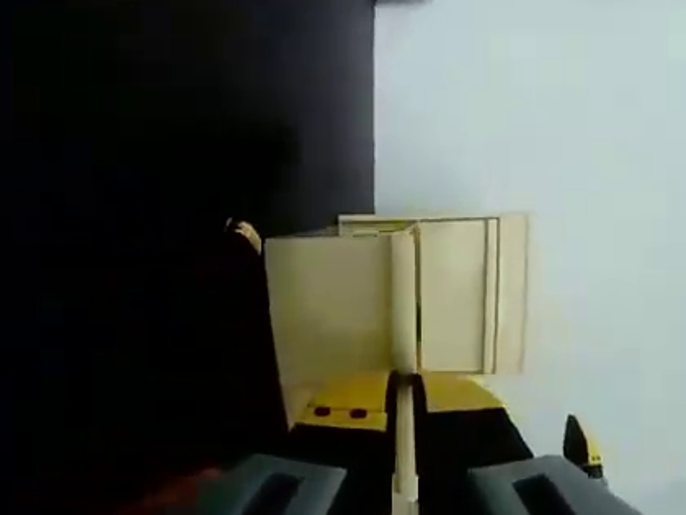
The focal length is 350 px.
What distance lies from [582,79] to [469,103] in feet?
0.597

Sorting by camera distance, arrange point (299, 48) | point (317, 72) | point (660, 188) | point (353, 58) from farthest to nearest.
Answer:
1. point (660, 188)
2. point (353, 58)
3. point (317, 72)
4. point (299, 48)

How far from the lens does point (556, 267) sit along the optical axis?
15.43 inches

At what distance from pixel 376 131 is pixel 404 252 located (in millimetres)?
358

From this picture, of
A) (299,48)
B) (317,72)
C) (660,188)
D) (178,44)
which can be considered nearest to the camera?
(178,44)

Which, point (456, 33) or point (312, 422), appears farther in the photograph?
point (456, 33)

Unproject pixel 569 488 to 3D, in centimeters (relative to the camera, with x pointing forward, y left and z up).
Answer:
(4.3, -3.8, -4.5)

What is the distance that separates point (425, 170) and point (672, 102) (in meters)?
0.439

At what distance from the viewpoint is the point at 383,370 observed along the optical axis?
0.384 ft

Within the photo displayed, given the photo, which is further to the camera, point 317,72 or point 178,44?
point 317,72

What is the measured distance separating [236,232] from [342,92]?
0.195m

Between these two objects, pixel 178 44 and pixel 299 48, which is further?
pixel 299 48

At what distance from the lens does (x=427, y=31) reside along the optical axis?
0.398 meters

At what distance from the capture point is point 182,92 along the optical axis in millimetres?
80

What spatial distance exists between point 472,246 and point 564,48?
0.405m

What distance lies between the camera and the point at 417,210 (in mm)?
428

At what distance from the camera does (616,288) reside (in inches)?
14.68

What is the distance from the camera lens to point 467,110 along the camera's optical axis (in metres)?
0.398

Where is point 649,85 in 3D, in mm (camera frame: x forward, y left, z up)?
(324, -461, 258)

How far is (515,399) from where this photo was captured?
42.3cm

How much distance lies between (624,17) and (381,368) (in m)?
0.635

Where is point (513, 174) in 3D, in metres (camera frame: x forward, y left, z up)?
(0.393, -0.216, 0.105)

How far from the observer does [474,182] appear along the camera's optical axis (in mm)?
406
